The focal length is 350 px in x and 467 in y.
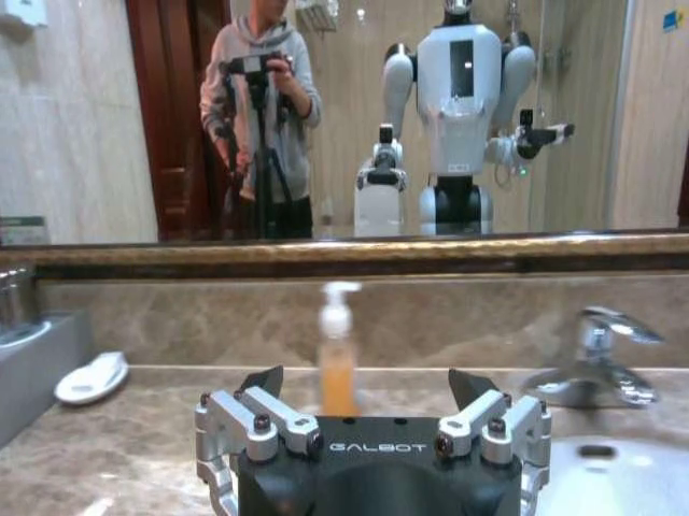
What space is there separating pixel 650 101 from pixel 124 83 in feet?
6.617

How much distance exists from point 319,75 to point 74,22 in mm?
1700

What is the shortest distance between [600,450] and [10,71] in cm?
109.0

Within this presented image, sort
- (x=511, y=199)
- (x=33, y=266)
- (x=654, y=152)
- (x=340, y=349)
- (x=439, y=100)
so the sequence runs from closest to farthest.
(x=340, y=349) < (x=33, y=266) < (x=439, y=100) < (x=654, y=152) < (x=511, y=199)

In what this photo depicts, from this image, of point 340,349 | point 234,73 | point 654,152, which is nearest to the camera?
point 340,349

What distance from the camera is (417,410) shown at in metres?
0.446

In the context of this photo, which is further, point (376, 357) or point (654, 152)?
point (654, 152)

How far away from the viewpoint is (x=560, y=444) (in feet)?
1.366

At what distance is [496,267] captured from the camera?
1.575 ft

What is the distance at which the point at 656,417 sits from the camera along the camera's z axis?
1.359 ft

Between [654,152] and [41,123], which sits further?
[654,152]

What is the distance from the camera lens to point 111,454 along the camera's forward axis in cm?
41.1

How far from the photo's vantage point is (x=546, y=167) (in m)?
2.259

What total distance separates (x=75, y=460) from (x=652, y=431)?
675mm

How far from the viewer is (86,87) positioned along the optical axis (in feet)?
2.738

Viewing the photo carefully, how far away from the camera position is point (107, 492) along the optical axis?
366 mm

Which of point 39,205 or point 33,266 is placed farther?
point 39,205

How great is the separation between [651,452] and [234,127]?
136.6 cm

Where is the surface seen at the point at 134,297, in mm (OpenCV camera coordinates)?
(-338, 44, 543)

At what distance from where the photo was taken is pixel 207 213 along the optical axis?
1665 mm

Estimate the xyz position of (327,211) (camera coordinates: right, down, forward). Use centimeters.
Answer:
(-15.7, -27.2, 257.3)

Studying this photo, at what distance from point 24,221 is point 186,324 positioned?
0.283 metres

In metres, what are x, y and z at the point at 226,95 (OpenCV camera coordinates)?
(-0.473, -0.478, 1.338)
